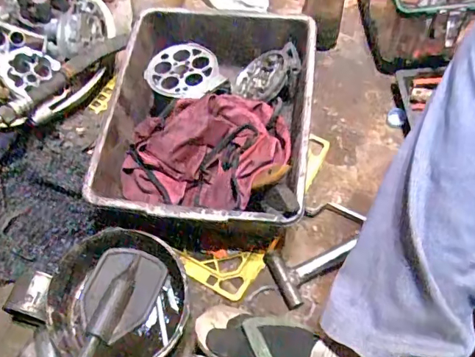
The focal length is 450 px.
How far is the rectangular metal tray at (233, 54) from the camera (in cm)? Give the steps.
Endpoints: (84, 177), (307, 177)
Actual size: about 36.7 cm
Size in the image = 307 - 84 = 223 px
Depth = focal length * actual size / size in the image = 450 * 36.7 / 223 = 74.1 cm
